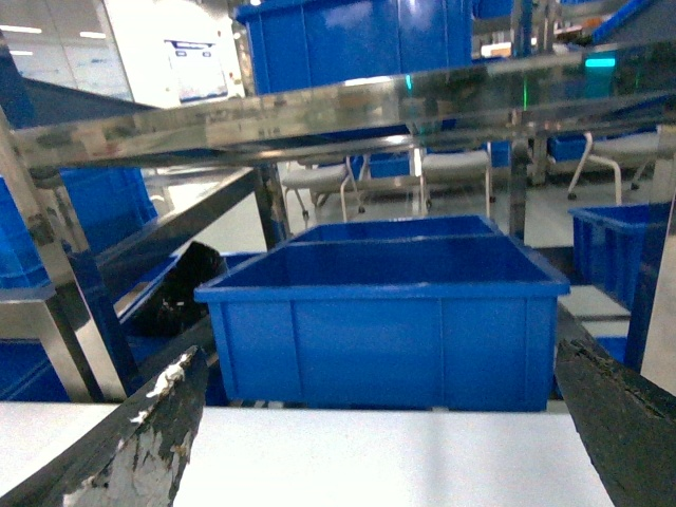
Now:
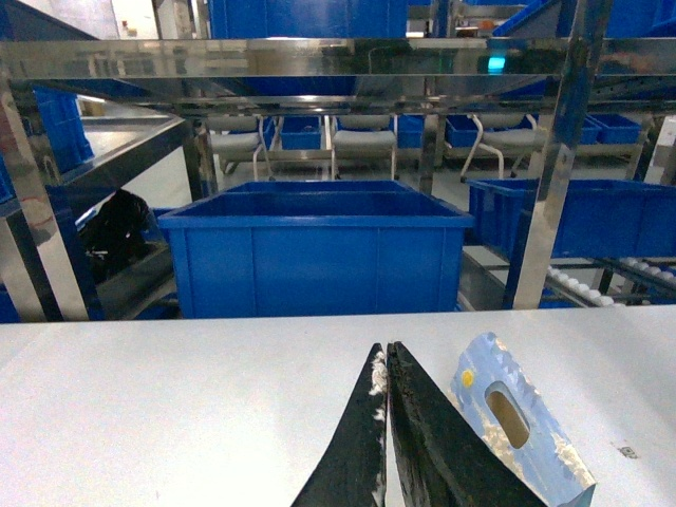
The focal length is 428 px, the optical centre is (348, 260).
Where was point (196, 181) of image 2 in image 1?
[269, 226]
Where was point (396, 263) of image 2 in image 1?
[467, 340]
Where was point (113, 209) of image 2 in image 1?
[188, 260]
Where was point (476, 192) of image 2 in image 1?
[582, 225]
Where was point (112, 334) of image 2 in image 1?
hidden
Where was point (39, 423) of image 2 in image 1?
out of view
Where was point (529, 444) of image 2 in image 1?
out of view
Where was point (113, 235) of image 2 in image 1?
[188, 286]
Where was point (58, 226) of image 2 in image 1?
[89, 308]
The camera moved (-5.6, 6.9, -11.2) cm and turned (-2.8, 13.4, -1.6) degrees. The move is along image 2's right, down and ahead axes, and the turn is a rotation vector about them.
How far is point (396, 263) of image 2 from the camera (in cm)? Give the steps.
In image 1: (467, 340)
Lens distortion: small
Corrected for the turn = (467, 340) rotated by (2.8, -13.4, 1.6) degrees = (362, 318)
Disparity in y = 318 - 263 = 55 px
Pixels from centre = 318 - 260 = 58 px
Depth = (focal length · move down - pixels from centre · move ahead) / disparity = (428 · 6.9 - 58 · (-11.2)) / 55 = (2953.2 - (-649.6)) / 55 = 3602.8 / 55 = 65.5 cm
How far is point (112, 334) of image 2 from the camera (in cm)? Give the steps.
In image 1: hidden, so can't triangulate
Depth ≈ 57.5 cm
